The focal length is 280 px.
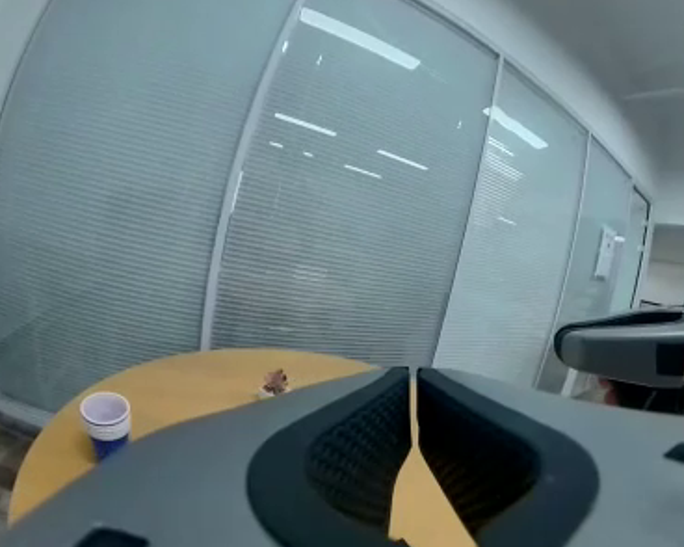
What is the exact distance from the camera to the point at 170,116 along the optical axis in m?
0.916

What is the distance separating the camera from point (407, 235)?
4.207 ft

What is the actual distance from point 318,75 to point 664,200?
4333mm

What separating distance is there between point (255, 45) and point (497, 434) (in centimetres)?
133.4

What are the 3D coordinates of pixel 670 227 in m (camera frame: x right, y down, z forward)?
(4.227, -0.441, 2.062)

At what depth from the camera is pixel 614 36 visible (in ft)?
3.815

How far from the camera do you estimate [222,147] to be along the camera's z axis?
998mm

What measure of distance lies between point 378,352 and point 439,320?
37.2 cm

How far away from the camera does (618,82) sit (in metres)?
1.457

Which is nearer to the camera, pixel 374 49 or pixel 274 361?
pixel 274 361

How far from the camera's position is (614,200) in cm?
177.3

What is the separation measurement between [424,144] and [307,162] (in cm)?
56.5

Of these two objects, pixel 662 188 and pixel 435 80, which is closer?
pixel 435 80

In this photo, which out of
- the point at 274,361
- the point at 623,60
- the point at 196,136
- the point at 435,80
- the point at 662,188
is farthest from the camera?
the point at 662,188

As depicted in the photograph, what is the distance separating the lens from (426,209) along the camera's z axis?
1275 mm

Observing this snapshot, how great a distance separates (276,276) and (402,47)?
1.202 m

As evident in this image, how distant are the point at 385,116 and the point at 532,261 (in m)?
1.320

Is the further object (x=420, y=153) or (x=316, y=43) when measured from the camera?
(x=420, y=153)

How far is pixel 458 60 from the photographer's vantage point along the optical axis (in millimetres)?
1130

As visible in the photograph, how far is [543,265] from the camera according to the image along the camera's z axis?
62.92 inches

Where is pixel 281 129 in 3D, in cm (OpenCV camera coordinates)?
(-25.9, -55.6, 103.7)

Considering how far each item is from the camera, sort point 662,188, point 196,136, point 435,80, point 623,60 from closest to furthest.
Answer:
point 196,136 → point 435,80 → point 623,60 → point 662,188

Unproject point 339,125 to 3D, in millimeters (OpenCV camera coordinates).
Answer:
(-33, -614, 1086)
